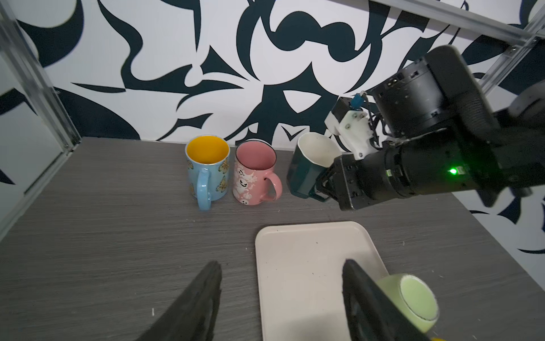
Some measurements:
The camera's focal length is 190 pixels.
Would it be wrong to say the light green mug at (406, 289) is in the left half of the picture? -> yes
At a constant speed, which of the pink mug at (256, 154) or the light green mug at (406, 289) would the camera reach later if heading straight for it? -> the pink mug
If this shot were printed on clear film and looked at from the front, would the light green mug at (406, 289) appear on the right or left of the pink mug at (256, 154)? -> right
